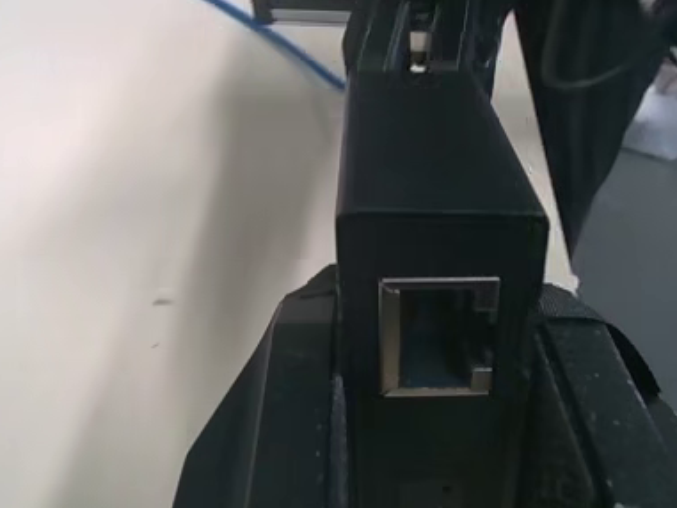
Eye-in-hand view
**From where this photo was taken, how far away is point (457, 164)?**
76 millimeters

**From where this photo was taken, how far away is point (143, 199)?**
259 millimeters

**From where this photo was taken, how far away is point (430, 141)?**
83 millimeters

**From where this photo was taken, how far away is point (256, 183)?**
289 millimeters

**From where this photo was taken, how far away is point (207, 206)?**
269 millimeters

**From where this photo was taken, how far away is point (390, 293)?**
70 millimeters

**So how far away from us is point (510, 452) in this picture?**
76 millimeters

